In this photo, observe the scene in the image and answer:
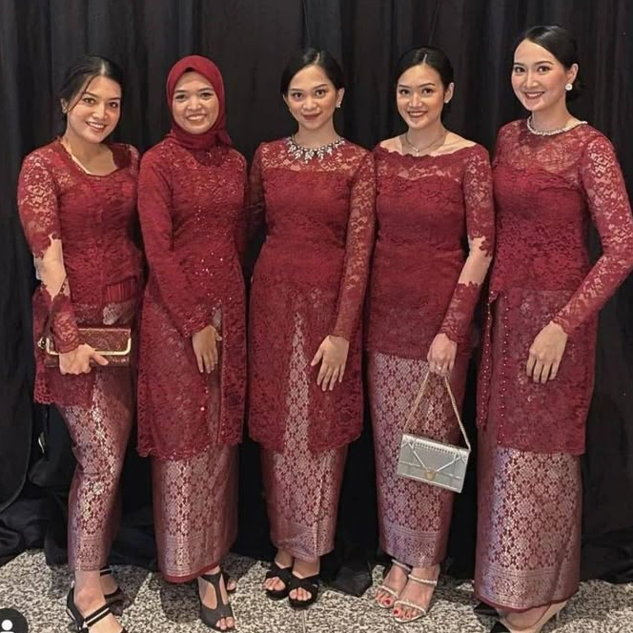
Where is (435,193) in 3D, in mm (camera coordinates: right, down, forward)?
(293, -302, 2031)

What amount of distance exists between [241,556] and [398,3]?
169 centimetres

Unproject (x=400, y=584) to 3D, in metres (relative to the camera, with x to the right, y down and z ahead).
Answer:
(0.24, 0.75, 2.29)

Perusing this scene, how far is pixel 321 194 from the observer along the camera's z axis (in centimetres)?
206

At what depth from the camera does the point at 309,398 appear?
2148 mm

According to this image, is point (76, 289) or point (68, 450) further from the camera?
point (68, 450)

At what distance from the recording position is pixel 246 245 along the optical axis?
87.6 inches

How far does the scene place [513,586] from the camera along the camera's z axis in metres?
2.09

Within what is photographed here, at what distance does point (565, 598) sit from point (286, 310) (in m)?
1.04

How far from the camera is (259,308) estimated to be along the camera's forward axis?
7.03ft

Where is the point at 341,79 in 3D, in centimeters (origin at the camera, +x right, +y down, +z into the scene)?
(6, -60, 208)

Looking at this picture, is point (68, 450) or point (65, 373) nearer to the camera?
point (65, 373)

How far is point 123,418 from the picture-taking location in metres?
2.09

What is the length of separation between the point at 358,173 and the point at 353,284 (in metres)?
0.28

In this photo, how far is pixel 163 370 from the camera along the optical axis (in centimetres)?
205

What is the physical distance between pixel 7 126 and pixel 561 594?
199 centimetres

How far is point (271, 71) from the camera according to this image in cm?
238

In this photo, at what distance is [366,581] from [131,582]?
671 mm

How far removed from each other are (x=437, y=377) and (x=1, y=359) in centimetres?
131

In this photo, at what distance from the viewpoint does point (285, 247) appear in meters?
2.11
